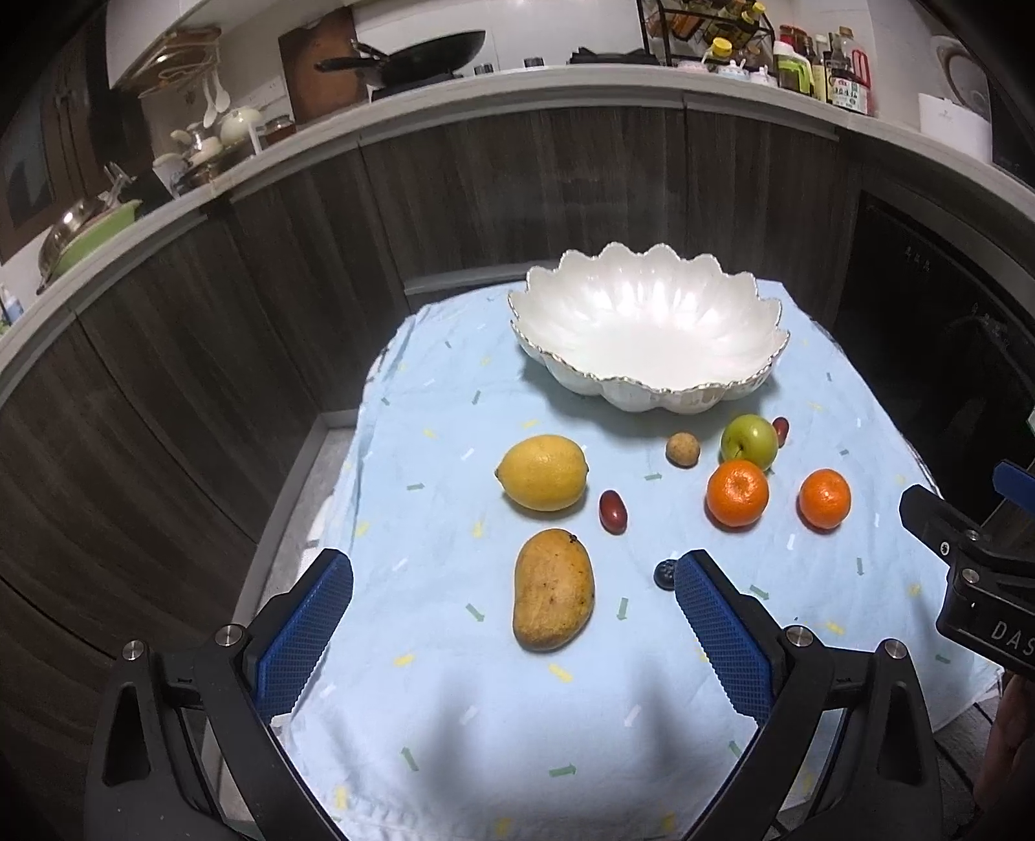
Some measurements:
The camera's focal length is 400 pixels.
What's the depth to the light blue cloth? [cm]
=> 18.9
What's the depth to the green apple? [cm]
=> 25.9
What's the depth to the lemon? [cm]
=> 26.1
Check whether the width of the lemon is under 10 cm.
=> Yes.
